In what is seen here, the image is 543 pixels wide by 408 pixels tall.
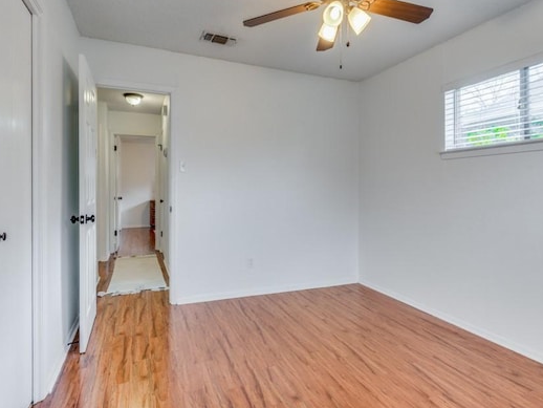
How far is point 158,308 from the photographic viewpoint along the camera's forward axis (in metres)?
3.05

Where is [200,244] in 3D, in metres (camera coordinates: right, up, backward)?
(-0.73, -0.41, -3.26)

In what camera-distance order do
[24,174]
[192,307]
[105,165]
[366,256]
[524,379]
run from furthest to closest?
1. [105,165]
2. [366,256]
3. [192,307]
4. [524,379]
5. [24,174]

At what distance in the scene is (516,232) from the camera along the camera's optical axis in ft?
7.91

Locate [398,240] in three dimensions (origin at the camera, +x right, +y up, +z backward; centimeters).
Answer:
(135, -38, -345)

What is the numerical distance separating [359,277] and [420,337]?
1.42m

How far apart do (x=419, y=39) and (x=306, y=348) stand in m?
2.74

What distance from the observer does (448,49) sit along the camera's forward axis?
2.83 m

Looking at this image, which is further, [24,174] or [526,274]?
[526,274]

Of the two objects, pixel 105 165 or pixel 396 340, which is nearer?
pixel 396 340

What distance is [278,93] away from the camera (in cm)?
353

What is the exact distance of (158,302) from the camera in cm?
320

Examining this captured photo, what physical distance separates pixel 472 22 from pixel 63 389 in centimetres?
379

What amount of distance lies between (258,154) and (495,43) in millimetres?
2241

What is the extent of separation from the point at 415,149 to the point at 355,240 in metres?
1.33

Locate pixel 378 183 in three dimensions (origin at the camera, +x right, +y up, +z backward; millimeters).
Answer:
(1233, 248, -3707)

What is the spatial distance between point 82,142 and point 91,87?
669 mm

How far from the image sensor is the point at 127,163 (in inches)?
333

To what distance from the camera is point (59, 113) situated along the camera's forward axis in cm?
204

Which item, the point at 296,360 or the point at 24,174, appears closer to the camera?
the point at 24,174

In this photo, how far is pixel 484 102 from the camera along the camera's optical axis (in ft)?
8.55

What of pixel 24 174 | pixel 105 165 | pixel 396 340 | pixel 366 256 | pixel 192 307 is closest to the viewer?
pixel 24 174

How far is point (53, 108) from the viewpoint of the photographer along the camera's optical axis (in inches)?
75.5
